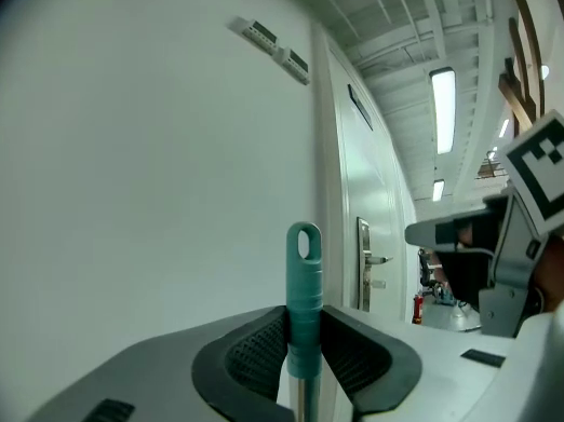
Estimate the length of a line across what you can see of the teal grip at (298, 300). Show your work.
Real size ≈ 2.1 cm
Edge pixels: (286, 300), (321, 300)
Size in pixels = 321 - 286 = 35 px
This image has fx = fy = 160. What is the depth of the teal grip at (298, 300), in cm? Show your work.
Distance = focal length × real size / size in pixels = 160 × 2.1 / 35 = 9.6 cm
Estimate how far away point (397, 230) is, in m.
1.060
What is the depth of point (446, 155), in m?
2.225
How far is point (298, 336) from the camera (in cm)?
8.9
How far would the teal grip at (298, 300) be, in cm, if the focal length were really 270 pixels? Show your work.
Distance = focal length × real size / size in pixels = 270 × 2.1 / 35 = 16.2 cm
